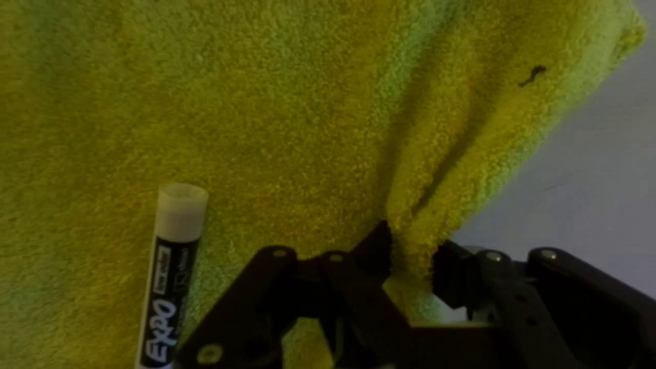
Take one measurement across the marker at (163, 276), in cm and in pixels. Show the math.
True size ≈ 1.7 cm
Edges: (148, 274), (189, 280)
Size in the image = √((189 − 148)² + (280 − 274)²) = 41 px
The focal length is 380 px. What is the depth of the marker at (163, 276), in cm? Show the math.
Distance from the camera = focal length × true size / size in the image = 380 × 1.7 / 41 = 15.8 cm
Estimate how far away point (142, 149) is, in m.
0.157
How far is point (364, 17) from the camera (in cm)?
14.0
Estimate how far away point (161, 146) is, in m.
0.157
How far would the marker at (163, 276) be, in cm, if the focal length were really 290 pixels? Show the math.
Distance from the camera = focal length × true size / size in the image = 290 × 1.7 / 41 = 12.0 cm
